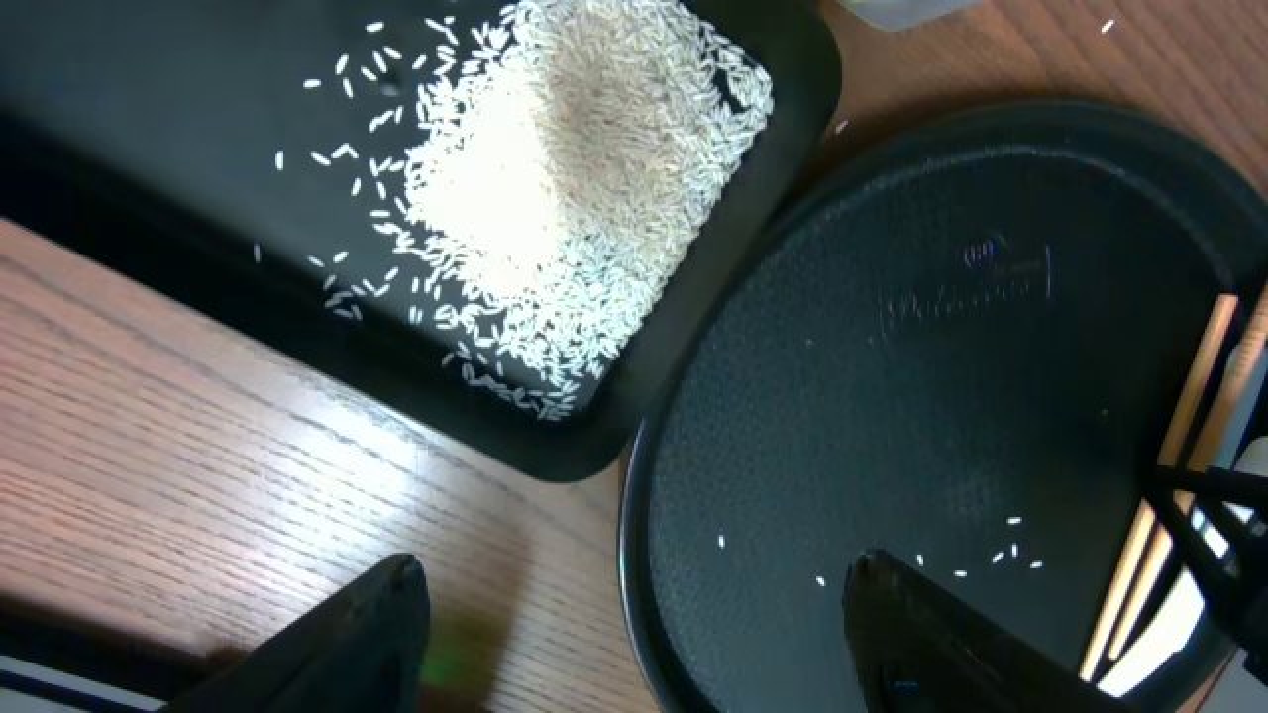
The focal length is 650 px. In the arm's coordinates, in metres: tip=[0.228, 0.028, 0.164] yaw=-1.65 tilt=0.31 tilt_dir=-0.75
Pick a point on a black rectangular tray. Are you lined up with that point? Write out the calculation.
Black rectangular tray: pixel (155, 101)
Spot straight below the gripper: (550, 351)
Offset right in the image ≈ -0.133 m
Offset up in the image ≈ 0.091 m
Image right, in the arm's axes = (cos(yaw), sin(yaw)) = (cos(-1.65), sin(-1.65)) = (-0.079, -0.997)
Image up, in the arm's axes = (-sin(yaw), cos(yaw)) = (0.997, -0.079)
Move = offset right × image right + offset up × image up = -0.133 × (-0.079, -0.997) + 0.091 × (0.997, -0.079) = (0.101, 0.125) m
New position = tip + move = (0.228, 0.028) + (0.101, 0.125) = (0.329, 0.153) m
Distance to move = √(0.101² + 0.125²) = 0.161 m
Lined up (within 0.02 m)? 0.161 ≥ 0.02, so no
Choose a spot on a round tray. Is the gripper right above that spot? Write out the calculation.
Round tray: pixel (926, 385)
Spot straight below the gripper: (550, 351)
Offset right in the image ≈ 0.171 m
Offset up in the image ≈ -0.020 m
Image right, in the arm's axes = (cos(yaw), sin(yaw)) = (cos(-1.65), sin(-1.65)) = (-0.079, -0.997)
Image up, in the arm's axes = (-sin(yaw), cos(yaw)) = (0.997, -0.079)
Move = offset right × image right + offset up × image up = 0.171 × (-0.079, -0.997) + (-0.020) × (0.997, -0.079) = (-0.033, -0.169) m
New position = tip + move = (0.228, 0.028) + (-0.033, -0.169) = (0.195, -0.141) m
Distance to move = √((-0.033)² + (-0.169)²) = 0.172 m
Lined up (within 0.02 m)? 0.172 ≥ 0.02, so no
